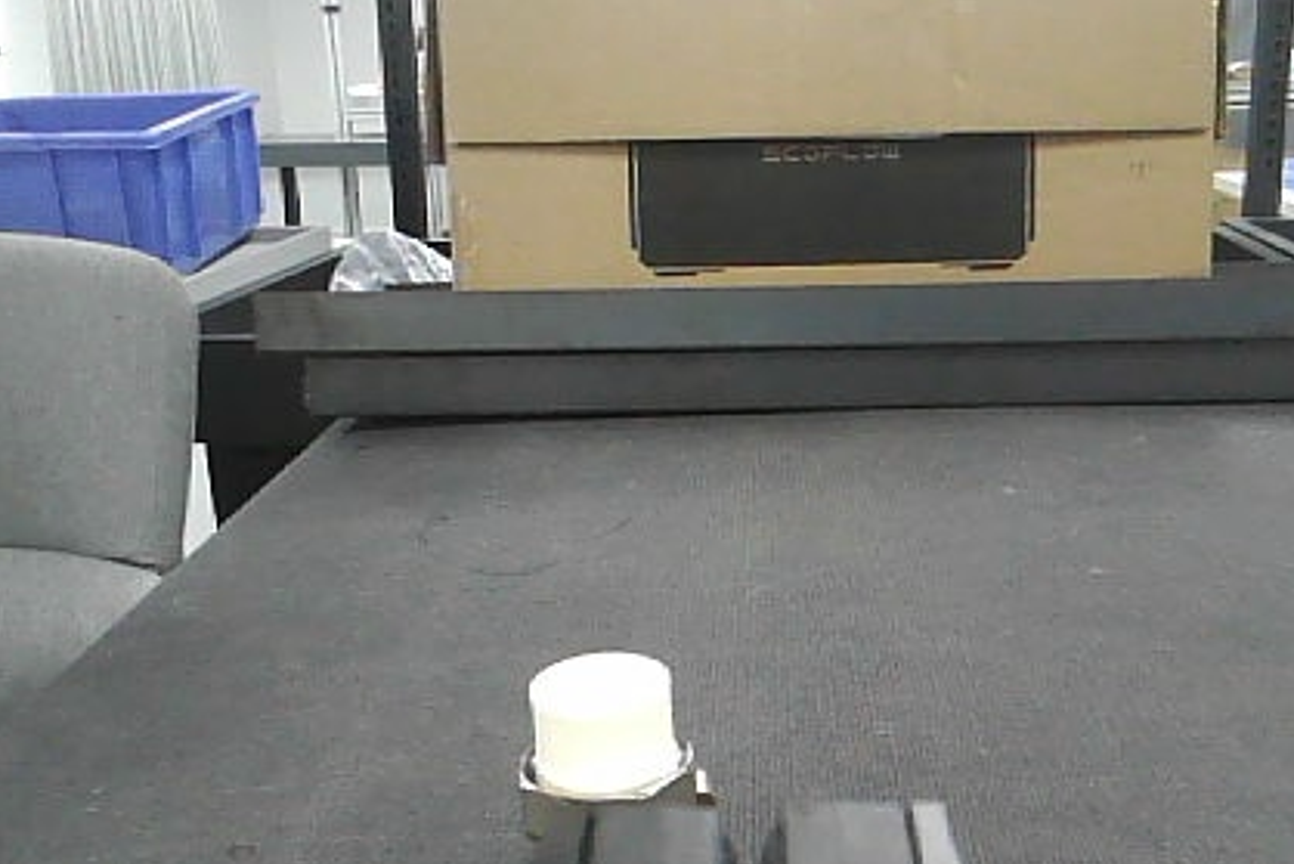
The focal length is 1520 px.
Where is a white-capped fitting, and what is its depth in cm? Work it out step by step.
Position in the image: (608, 729)
Edge pixels: (530, 726), (676, 726)
Span in the image = 676 - 530 = 146 px
Real span: about 3.3 cm
Distance = focal length * real span / span in the image = 1520 * 3.3 / 146 = 34.4 cm
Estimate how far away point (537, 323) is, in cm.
88.3
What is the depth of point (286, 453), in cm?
133.6
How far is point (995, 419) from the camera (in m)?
0.88
